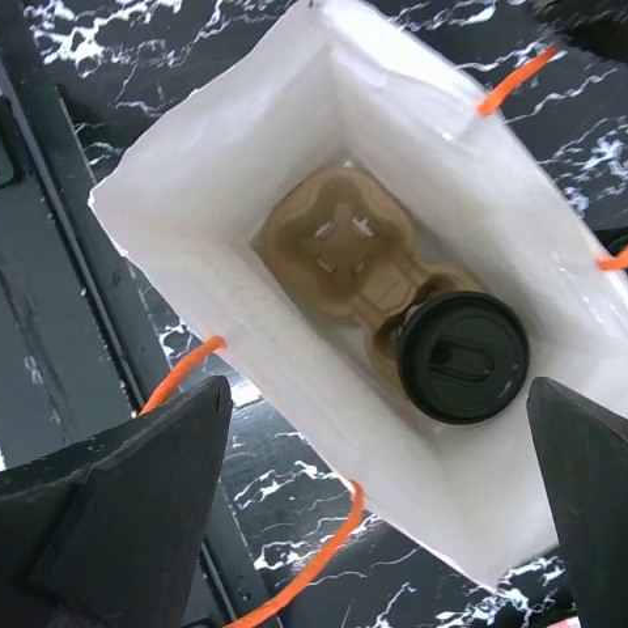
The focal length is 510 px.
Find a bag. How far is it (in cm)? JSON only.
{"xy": [336, 88], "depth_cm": 25.9}
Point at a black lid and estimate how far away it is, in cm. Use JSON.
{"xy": [462, 349], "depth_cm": 32.5}
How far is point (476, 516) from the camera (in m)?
0.242
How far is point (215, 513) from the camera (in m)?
0.455
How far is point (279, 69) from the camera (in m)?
0.203
